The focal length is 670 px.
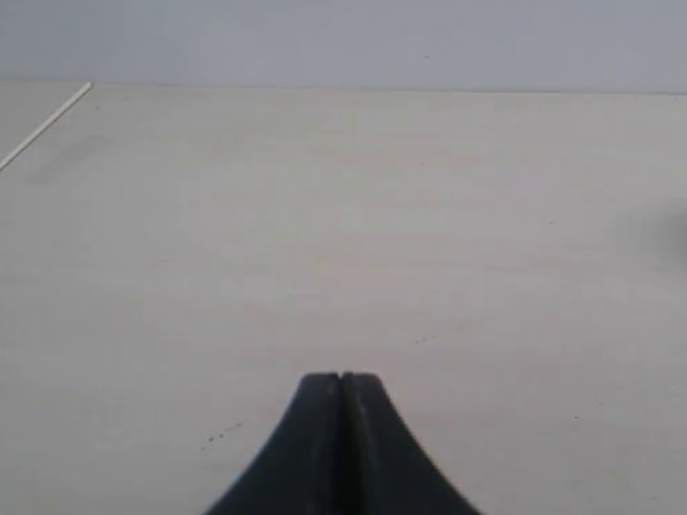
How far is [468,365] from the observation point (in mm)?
365

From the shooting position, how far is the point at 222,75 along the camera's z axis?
662mm

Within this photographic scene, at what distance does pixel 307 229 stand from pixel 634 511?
0.268m

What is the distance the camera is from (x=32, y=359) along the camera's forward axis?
38.0cm

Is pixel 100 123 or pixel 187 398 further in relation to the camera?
pixel 100 123

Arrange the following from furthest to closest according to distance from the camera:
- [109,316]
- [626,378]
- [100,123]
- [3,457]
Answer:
[100,123], [109,316], [626,378], [3,457]

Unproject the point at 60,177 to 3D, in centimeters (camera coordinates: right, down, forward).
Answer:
(-22.9, -6.5, 54.5)

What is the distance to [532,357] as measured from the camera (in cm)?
36.8

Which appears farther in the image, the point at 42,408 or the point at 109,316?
the point at 109,316

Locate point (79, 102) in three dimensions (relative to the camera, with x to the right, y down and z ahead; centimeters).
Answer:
(-26.2, -15.4, 66.6)

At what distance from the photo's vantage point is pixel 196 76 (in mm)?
666

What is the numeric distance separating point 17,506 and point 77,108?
1.464 ft

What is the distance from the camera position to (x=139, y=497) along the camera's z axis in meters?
0.307

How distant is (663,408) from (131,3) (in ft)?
1.814

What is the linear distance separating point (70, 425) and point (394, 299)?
19.2 centimetres

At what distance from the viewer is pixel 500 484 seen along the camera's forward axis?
0.307m

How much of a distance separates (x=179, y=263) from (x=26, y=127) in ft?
0.930

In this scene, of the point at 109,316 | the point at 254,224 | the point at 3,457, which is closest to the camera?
the point at 3,457

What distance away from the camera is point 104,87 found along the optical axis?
2.257 ft

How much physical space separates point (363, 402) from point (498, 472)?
0.758ft

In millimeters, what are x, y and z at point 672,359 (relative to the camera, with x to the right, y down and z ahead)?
(176, 54, 364)

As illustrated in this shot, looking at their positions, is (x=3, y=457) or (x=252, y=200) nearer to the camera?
(x=3, y=457)

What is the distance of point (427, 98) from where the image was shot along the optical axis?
646 mm
